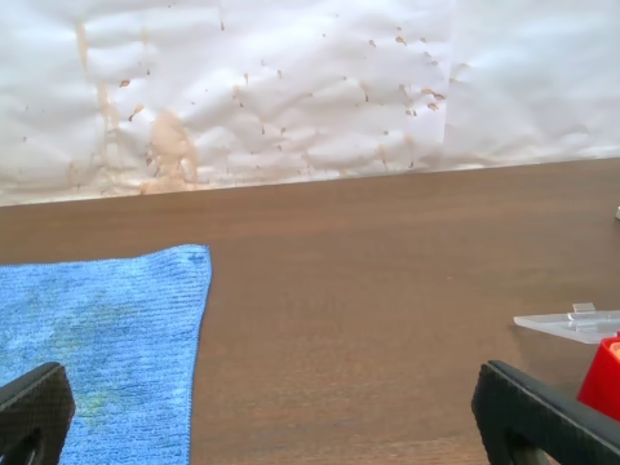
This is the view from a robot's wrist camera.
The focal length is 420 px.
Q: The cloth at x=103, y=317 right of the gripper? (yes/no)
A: no
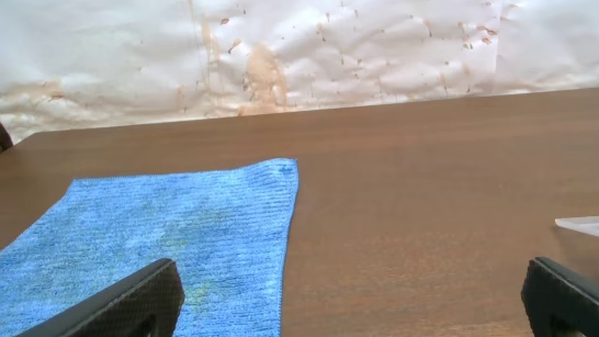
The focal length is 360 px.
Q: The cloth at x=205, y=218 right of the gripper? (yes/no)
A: no
